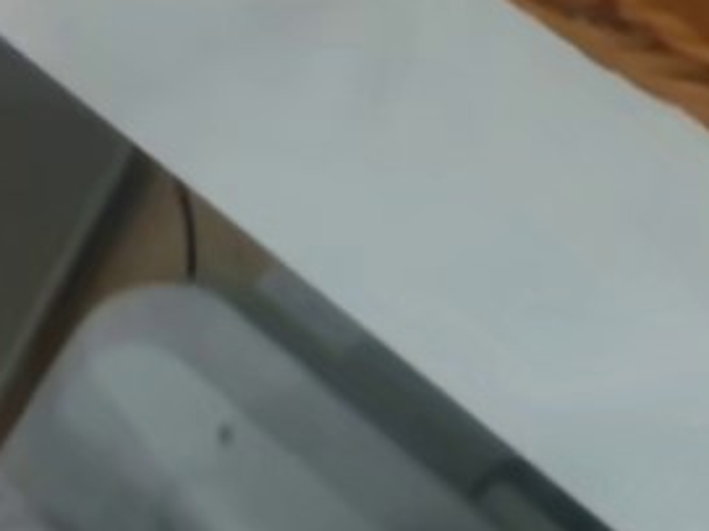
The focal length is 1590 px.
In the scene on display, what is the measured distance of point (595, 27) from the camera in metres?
0.285

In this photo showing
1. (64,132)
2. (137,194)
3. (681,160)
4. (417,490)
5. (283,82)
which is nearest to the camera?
(681,160)

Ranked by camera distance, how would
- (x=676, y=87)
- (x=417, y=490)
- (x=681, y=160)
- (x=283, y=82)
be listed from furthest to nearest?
(x=417, y=490), (x=283, y=82), (x=681, y=160), (x=676, y=87)

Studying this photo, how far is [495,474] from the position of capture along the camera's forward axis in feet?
2.617

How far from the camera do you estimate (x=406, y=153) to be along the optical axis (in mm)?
396

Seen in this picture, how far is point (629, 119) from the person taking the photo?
0.371m

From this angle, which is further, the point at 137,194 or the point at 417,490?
the point at 137,194

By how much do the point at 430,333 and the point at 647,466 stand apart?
0.209ft

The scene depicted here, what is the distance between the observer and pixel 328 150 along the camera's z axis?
1.329 ft

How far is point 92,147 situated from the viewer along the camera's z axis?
50.93 inches

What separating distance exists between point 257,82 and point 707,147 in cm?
11.8

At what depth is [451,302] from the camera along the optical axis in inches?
15.61

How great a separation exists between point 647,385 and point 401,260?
70 mm

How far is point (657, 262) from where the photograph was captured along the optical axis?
0.373 metres

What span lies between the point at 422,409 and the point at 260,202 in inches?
16.54

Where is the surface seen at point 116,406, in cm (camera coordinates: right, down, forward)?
(-11.7, 7.0, 80.6)

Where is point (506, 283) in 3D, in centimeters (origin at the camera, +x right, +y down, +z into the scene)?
(3.7, 0.5, 39.0)

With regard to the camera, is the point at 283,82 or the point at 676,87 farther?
the point at 283,82

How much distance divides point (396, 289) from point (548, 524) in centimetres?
40.9

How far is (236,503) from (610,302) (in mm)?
434

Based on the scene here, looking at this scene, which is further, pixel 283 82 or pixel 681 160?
pixel 283 82

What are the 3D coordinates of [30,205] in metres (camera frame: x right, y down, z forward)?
(-0.251, -0.047, 1.279)

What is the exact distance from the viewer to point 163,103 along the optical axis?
42.4 cm
